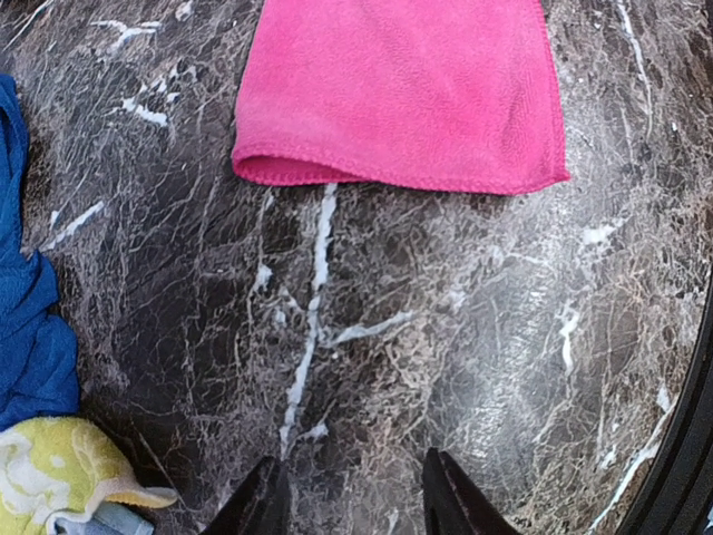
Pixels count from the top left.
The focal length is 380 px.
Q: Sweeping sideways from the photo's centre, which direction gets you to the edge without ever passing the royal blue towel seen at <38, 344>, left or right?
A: right
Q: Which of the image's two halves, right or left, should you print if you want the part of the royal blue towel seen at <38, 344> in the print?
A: left
